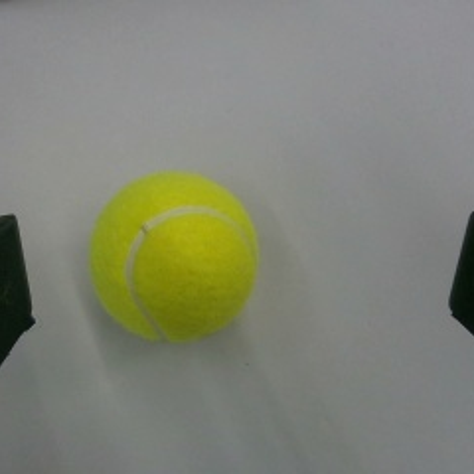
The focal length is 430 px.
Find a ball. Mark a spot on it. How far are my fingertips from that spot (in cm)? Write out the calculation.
Where the fingertips would meet: at (242, 261), depth ≈ 11.2 cm
Ball: at (174, 255), depth ≈ 14.1 cm
Ahead = object depth - fingertip depth = 14.1 - 11.2 = 2.9 cm
Right of the fingertips ≈ -2.0 cm
Down from the fingertips ≈ 0.0 cm
Straight-line distance = sqrt(ahead^2 + right^2 + down^2) = sqrt(2.9^2 + (-2.0)^2 + 0.0^2) = 3.5 cm
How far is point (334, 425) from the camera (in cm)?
18.1
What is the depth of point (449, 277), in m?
0.21
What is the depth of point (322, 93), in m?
0.25
